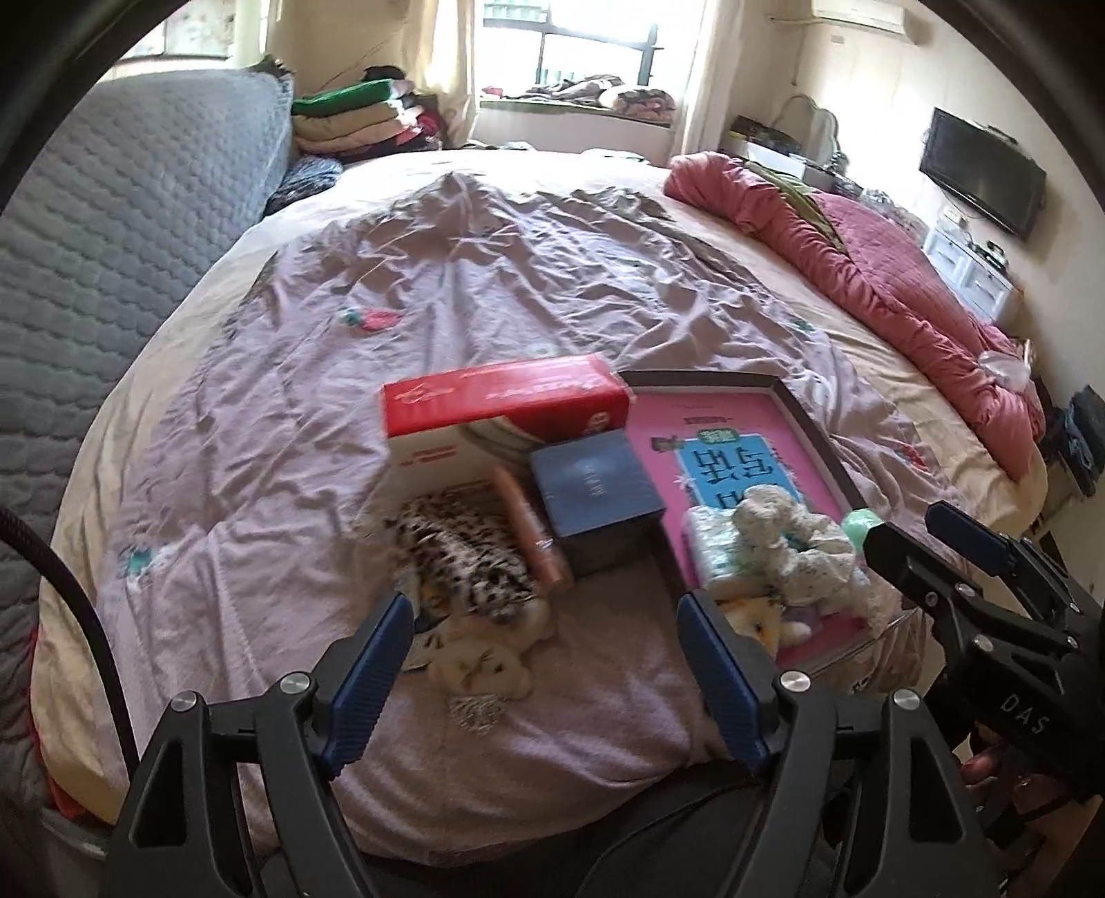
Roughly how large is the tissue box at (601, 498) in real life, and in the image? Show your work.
True size ≈ 9.3 cm
Opposite edges: (581, 439), (623, 561)
Apparent size = √((623 − 581)² + (561 − 439)²) = 129 px
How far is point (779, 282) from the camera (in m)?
0.74
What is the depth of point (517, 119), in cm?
202.9
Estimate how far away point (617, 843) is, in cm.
19.6
